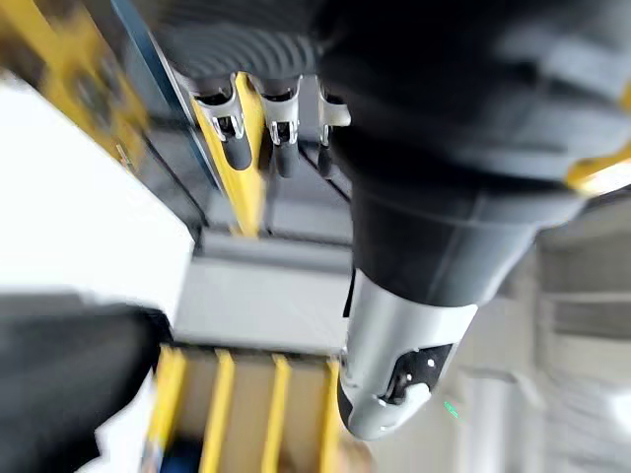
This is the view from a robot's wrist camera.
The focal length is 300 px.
**Question:** whether the spot at (327,103) is farther from the viewer than the spot at (139,106)
**Answer:** no

**Question:** whether the spot at (362,361) is farther from the viewer than the spot at (518,250)
**Answer:** yes

**Question:** whether the spot at (117,73) is farther from the viewer than the spot at (175,61)
**Answer:** yes

**Question:** Compute the depth of the spot at (223,161) in camera coordinates. Reply in plain English.
**Answer:** Estimated at 59.3 cm.

**Question:** The spot at (139,106) and the spot at (327,103): distance? Reply in plain English.
**Answer:** About 113.7 cm.

**Question:** Any idea how far the spot at (117,73) is from the spot at (518,250)? Reply in plain English.
**Answer:** Somewhere around 114.5 cm.

**Question:** Measure the straight-line distance from the spot at (223,161) to the spot at (175,61). Reply in plain English.
**Answer:** About 54.6 cm.

